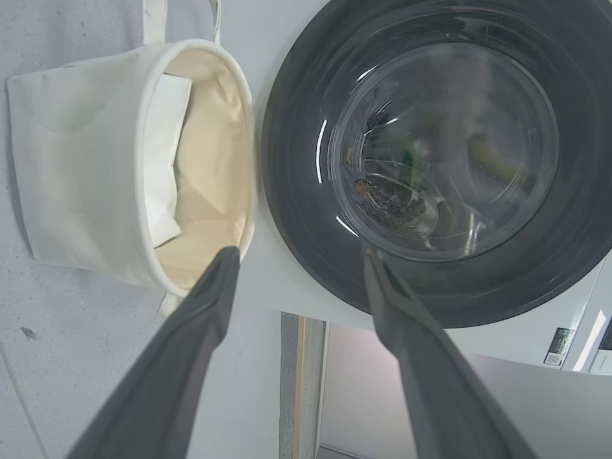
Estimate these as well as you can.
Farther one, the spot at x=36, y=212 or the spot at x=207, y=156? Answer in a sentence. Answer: From the camera's viewpoint, the farther of the spot at x=36, y=212 and the spot at x=207, y=156 is the spot at x=207, y=156.
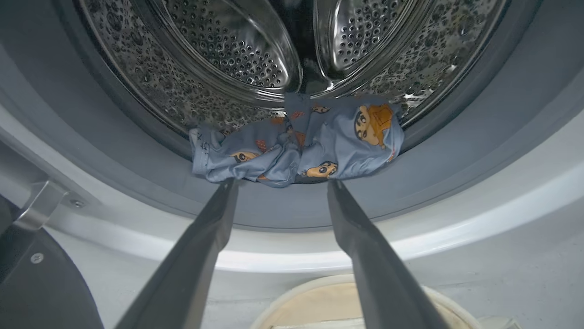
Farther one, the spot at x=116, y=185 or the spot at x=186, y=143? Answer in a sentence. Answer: From the camera's viewpoint, the farther of the spot at x=116, y=185 and the spot at x=186, y=143 is the spot at x=186, y=143.
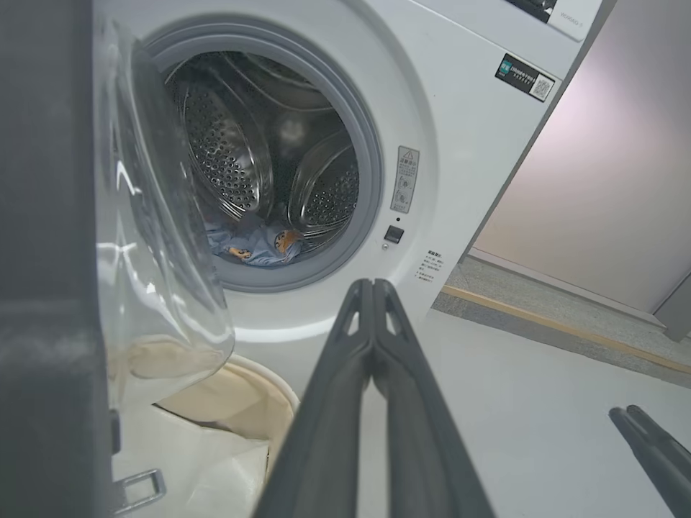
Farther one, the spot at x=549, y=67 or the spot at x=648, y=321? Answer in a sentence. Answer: From the camera's viewpoint, the farther of the spot at x=549, y=67 and the spot at x=648, y=321 is the spot at x=648, y=321.
